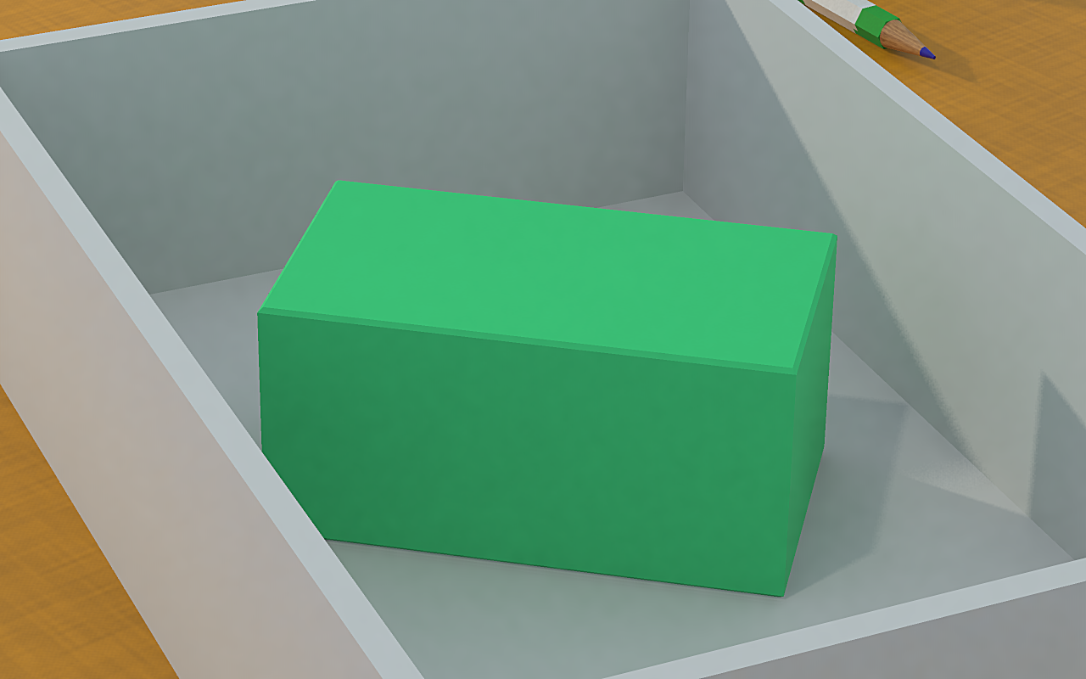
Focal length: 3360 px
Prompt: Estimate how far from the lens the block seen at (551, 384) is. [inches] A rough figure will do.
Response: 28

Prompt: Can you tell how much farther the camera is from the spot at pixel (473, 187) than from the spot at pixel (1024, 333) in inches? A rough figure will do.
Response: 5

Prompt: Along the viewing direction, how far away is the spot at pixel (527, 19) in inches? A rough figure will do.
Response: 33

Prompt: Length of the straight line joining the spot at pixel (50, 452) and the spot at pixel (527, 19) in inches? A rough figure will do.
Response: 7

